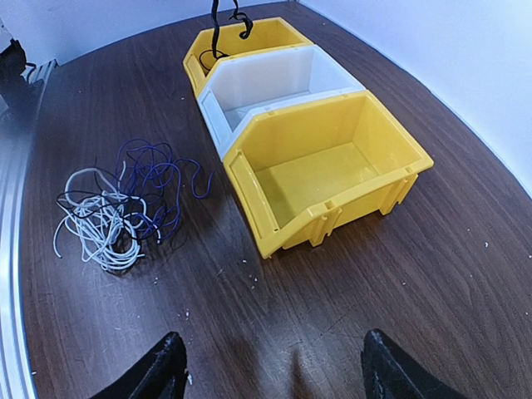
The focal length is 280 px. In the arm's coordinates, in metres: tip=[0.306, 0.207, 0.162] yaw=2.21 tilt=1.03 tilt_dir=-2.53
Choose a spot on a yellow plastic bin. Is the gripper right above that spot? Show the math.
Yellow plastic bin: pixel (311, 166)
Going straight down, the gripper lands at: (269, 362)
Gap right in the image ≈ 0.052 m
Gap up in the image ≈ 0.212 m
Image right, in the arm's axes = (cos(yaw), sin(yaw)) = (cos(2.21), sin(2.21)) = (-0.597, 0.803)
Image up, in the arm's axes = (-sin(yaw), cos(yaw)) = (-0.803, -0.597)
Move = gap right * image right + gap up * image up = 0.052 * (-0.597, 0.803) + 0.212 * (-0.803, -0.597) = (-0.201, -0.085) m
Goal = tip + move = (0.306, 0.207) + (-0.201, -0.085) = (0.105, 0.122) m
Distance to move = sqrt((-0.201)^2 + (-0.085)^2) = 0.218 m
Lined up (within 0.02 m)? 0.218 >= 0.02, so no
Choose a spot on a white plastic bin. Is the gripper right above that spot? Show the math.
White plastic bin: pixel (250, 86)
Going straight down, the gripper lands at: (269, 362)
Gap right in the image ≈ -0.023 m
Gap up in the image ≈ 0.329 m
Image right, in the arm's axes = (cos(yaw), sin(yaw)) = (cos(2.21), sin(2.21)) = (-0.597, 0.803)
Image up, in the arm's axes = (-sin(yaw), cos(yaw)) = (-0.803, -0.597)
Move = gap right * image right + gap up * image up = -0.023 * (-0.597, 0.803) + 0.329 * (-0.803, -0.597) = (-0.250, -0.215) m
Goal = tip + move = (0.306, 0.207) + (-0.250, -0.215) = (0.056, -0.008) m
Distance to move = sqrt((-0.250)^2 + (-0.215)^2) = 0.330 m
Lined up (within 0.02 m)? 0.330 >= 0.02, so no
